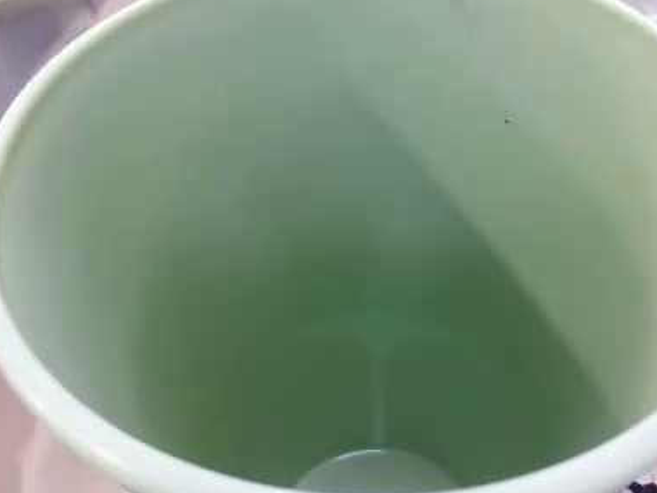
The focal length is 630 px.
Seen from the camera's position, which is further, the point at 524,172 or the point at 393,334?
the point at 393,334

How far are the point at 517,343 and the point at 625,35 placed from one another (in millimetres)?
70

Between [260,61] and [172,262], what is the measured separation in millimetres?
41

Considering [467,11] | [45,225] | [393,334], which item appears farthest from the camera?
[393,334]

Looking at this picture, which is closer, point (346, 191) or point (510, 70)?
point (510, 70)

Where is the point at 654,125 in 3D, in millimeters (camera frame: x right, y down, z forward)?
(51, -18, 89)

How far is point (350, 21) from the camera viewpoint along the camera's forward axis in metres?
0.11

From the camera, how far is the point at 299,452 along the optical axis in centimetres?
16.3

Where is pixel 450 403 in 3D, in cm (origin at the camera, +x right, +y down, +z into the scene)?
(3.1, 4.0, 15.4)

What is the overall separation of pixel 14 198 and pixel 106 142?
0.02 metres

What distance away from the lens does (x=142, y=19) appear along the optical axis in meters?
0.09

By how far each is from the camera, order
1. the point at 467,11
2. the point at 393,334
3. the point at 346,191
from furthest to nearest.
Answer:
1. the point at 393,334
2. the point at 346,191
3. the point at 467,11

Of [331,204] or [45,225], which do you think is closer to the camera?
[45,225]

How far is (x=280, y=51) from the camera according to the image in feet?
0.37

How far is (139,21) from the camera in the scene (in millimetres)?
94

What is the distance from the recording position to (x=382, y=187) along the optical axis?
13.1 cm

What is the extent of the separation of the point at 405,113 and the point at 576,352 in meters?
0.06

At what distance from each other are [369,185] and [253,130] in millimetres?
28

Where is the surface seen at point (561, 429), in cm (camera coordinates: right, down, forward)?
(4.8, 3.9, 12.1)

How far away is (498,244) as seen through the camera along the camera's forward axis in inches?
4.97

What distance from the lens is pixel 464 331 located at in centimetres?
14.3

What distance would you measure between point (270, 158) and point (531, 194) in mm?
51

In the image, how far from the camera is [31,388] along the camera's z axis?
0.06m
